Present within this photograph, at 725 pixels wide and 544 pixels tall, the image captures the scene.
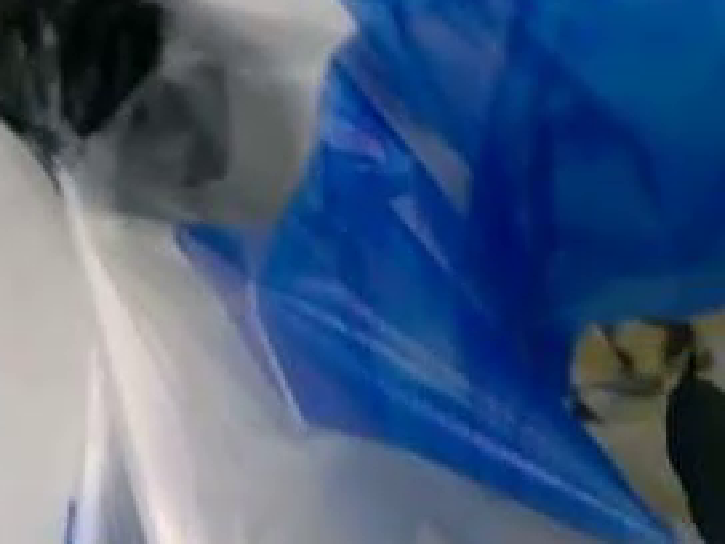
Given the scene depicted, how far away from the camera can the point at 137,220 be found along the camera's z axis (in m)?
0.255

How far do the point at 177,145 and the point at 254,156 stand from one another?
0.024 metres

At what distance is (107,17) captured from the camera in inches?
10.29

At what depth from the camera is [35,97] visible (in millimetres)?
259

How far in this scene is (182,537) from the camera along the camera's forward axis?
23.6cm

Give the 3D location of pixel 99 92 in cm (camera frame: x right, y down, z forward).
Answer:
(-8.0, -4.1, 25.8)

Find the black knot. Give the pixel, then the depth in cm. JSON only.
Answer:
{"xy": [65, 25], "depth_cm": 26.0}

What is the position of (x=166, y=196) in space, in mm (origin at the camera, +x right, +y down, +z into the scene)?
(-59, -17, 256)

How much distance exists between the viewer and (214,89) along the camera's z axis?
0.268 m

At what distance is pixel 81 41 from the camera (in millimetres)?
259

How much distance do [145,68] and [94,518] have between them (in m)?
0.109

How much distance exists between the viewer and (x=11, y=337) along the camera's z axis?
28.1cm

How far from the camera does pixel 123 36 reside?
262mm
